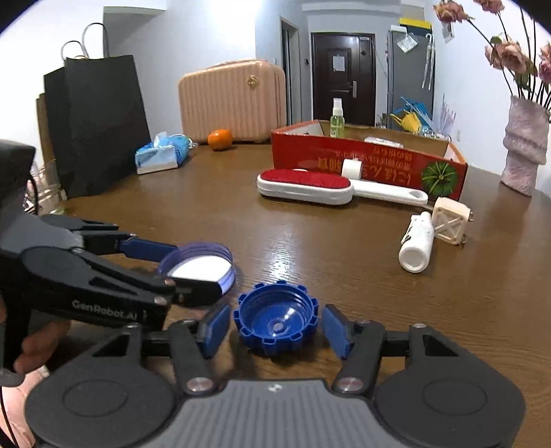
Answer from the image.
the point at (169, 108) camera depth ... 296.7 centimetres
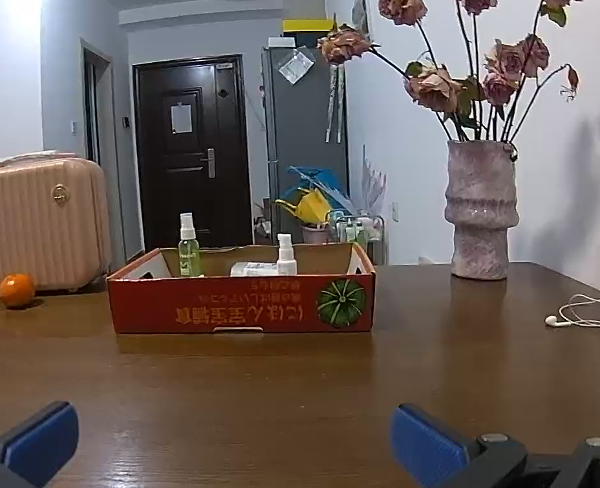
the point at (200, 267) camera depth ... 75.5 centimetres
